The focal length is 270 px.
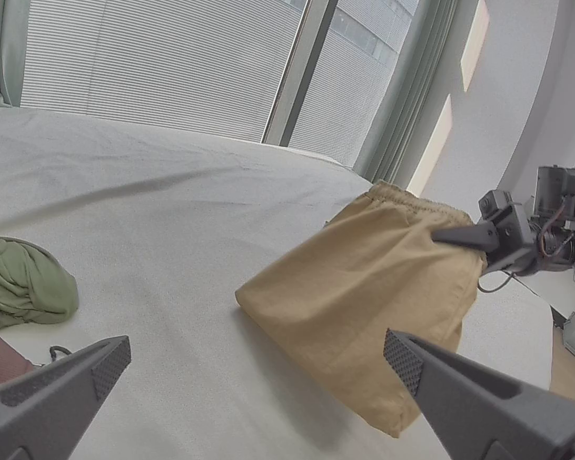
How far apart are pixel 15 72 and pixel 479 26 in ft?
9.248

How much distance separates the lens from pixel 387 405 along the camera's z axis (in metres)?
0.203

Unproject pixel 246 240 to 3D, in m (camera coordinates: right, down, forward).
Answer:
(-0.079, 0.020, 0.518)

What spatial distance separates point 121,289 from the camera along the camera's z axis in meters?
0.307

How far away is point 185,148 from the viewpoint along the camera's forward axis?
885mm

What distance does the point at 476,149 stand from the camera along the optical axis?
5.664ft

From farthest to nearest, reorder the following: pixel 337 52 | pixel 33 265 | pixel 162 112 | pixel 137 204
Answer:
pixel 337 52 > pixel 162 112 > pixel 137 204 > pixel 33 265

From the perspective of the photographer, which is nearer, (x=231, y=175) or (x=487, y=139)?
(x=231, y=175)

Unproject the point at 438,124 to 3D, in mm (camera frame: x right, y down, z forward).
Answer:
(1188, -781, 1890)

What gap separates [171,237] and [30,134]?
1.912ft

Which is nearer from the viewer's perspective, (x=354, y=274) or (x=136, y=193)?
(x=354, y=274)

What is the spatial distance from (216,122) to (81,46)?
750 millimetres

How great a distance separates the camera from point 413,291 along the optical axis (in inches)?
9.48

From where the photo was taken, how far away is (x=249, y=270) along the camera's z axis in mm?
447

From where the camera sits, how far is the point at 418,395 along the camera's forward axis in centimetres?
7.5

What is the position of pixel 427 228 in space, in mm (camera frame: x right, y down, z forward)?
(147, 1, 273)

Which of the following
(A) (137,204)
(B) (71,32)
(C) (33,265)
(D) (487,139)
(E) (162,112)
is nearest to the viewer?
(C) (33,265)

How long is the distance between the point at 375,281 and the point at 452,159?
2.061 metres

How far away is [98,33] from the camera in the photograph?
0.761 m

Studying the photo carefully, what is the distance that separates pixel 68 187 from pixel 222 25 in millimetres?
1100

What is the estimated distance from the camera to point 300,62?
4.340 ft

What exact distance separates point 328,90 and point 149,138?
43.76 inches

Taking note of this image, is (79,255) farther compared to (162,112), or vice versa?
(162,112)
